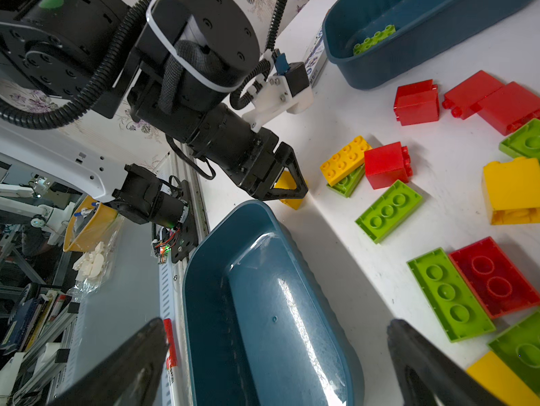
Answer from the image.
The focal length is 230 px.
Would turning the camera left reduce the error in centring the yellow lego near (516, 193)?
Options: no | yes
no
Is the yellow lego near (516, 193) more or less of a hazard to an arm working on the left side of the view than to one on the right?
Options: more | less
less
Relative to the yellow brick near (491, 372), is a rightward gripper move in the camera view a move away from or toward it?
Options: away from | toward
toward
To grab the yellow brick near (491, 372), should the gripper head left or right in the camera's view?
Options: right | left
right
